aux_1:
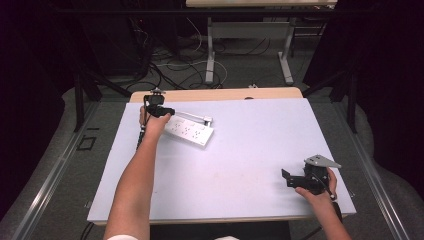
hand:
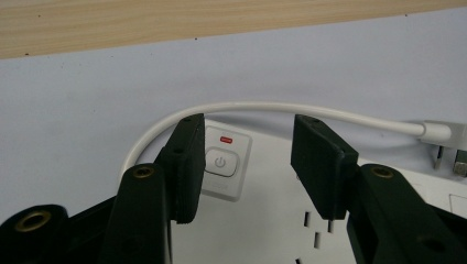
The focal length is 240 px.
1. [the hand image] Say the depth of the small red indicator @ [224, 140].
5 inches.
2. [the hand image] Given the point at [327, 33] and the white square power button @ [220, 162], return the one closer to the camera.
The white square power button @ [220, 162].
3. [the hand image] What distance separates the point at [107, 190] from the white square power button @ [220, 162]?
3 inches.
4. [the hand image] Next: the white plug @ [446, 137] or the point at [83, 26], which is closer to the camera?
The white plug @ [446, 137].
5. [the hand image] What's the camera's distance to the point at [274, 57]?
8 inches.
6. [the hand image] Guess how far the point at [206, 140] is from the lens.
5 inches.
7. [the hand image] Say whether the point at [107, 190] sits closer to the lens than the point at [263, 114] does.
Yes.
